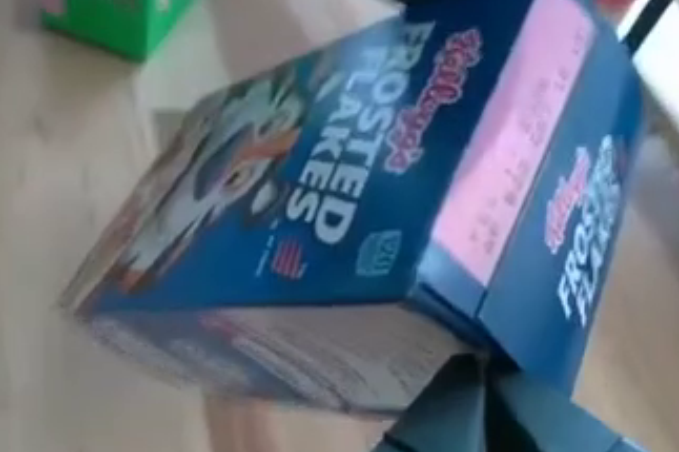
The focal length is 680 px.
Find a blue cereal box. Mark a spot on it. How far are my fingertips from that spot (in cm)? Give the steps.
Where the fingertips would meet: pixel (495, 379), depth ≈ 10.9 cm
Blue cereal box: pixel (362, 230), depth ≈ 10.5 cm
Forward = object depth - fingertip depth = 10.5 - 10.9 = -0.4 cm
Right of the fingertips ≈ -2.1 cm
Down from the fingertips ≈ -2.4 cm
Total distance = √(forward² + right² + down²) = √((-0.4)² + (-2.1)² + (-2.4)²) = 3.2 cm
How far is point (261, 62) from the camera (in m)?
0.297
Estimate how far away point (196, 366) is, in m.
0.155
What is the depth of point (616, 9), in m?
0.442
